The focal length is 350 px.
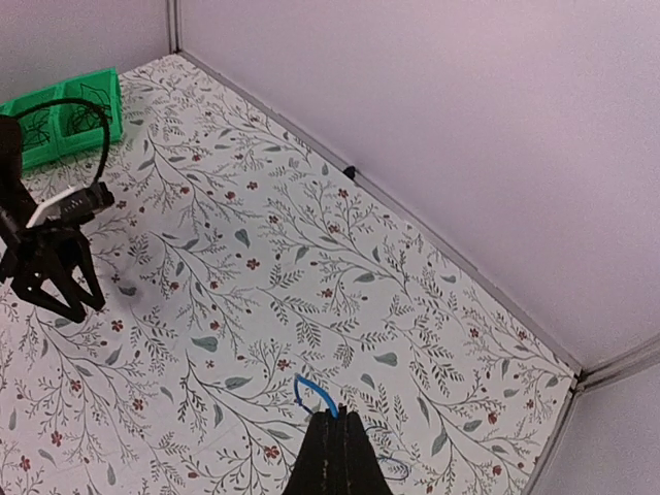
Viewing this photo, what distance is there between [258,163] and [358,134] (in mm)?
175

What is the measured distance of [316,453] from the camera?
7.1cm

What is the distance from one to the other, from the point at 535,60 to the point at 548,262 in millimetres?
284

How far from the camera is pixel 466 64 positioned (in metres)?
0.374

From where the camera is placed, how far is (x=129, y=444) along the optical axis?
1.007 ft

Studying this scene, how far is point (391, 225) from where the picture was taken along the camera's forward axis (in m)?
0.550

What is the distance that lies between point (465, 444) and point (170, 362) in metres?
0.380

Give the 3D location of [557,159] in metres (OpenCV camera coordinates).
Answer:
(0.276, -0.105, 0.360)

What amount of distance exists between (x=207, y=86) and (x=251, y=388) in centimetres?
61.5

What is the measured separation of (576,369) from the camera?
47.8 centimetres

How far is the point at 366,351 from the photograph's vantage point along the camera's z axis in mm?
429

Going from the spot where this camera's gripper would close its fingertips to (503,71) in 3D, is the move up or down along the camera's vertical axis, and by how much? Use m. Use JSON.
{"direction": "up", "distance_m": 0.258}

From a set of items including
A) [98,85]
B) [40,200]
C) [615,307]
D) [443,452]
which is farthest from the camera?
[98,85]

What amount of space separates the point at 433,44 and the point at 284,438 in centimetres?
50.8

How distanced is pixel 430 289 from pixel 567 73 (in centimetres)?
34.4

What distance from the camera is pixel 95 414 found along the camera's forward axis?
31.4 centimetres

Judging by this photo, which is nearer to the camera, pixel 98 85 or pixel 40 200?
pixel 40 200

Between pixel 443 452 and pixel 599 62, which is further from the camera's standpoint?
pixel 443 452

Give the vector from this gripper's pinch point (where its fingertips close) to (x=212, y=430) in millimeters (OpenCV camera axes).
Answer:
(-134, 154, 247)

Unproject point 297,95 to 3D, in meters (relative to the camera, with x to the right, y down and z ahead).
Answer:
(-0.063, -0.279, 0.613)

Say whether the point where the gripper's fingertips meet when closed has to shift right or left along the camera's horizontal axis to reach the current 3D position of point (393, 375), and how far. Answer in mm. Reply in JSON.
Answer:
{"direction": "right", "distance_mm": 76}

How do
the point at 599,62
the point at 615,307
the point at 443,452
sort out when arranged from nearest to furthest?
the point at 599,62
the point at 443,452
the point at 615,307

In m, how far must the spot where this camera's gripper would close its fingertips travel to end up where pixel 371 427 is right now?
0.329

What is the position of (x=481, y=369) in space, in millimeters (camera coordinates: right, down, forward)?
(209, 173, 440)

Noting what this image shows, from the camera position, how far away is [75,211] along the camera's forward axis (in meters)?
0.261

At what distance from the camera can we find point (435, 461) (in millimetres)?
362

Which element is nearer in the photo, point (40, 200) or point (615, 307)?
point (615, 307)
